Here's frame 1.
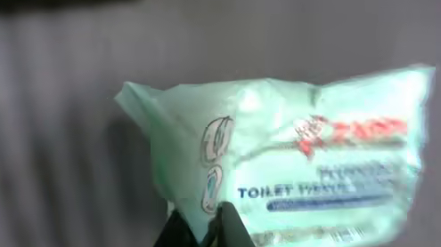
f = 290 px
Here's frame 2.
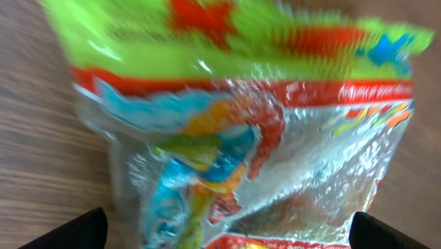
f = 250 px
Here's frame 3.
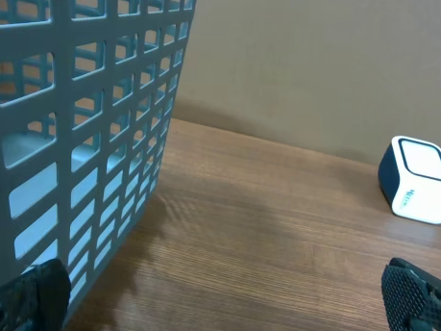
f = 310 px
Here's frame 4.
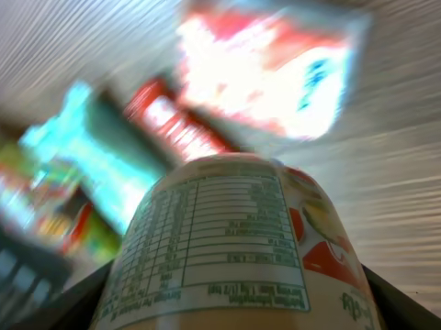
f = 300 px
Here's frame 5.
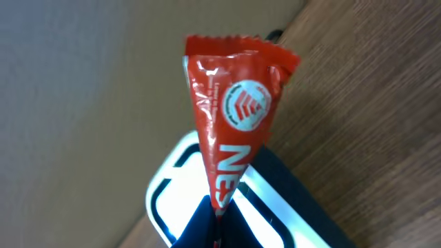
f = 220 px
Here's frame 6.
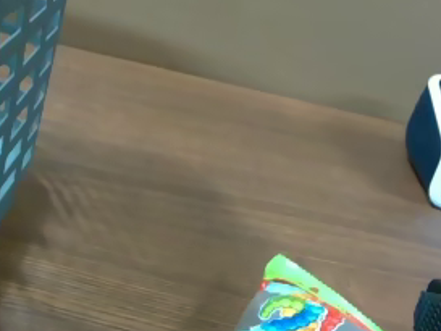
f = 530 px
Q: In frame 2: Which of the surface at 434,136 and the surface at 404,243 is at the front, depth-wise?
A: It looks like the surface at 404,243 is nearer.
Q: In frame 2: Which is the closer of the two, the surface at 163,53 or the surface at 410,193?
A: The surface at 163,53 sits closer.
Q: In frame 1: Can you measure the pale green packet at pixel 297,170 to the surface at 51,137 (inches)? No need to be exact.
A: My estimate is 4 in.
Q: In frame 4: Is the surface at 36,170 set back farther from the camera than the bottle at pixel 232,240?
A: Yes.
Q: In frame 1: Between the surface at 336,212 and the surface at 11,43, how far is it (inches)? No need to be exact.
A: Approximately 6 in.
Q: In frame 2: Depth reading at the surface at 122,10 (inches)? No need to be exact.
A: The depth is 3 in.
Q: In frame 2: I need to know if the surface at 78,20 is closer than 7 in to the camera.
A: Yes.
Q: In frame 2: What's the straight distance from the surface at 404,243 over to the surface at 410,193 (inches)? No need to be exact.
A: My estimate is 8 in.
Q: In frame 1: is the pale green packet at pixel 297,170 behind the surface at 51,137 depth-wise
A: Yes.
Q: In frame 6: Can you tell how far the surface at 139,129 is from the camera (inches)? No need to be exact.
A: Somewhere near 19 in.
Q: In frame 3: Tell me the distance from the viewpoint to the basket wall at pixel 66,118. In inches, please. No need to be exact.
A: Approximately 5 in.
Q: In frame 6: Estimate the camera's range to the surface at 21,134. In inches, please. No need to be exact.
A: The surface at 21,134 sits about 11 in away.
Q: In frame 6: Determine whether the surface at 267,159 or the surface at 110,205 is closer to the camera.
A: The surface at 110,205 is nearer the lens.
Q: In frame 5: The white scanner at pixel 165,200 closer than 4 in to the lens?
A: No.
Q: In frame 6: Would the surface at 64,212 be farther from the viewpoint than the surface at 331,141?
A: No.
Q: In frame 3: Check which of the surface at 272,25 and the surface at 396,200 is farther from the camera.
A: The surface at 272,25 is farther.
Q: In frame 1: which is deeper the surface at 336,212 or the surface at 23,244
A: The surface at 336,212 is further away.
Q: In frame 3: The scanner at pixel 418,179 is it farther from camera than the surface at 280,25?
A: No.
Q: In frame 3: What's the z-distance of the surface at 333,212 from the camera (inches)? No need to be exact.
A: About 17 in.
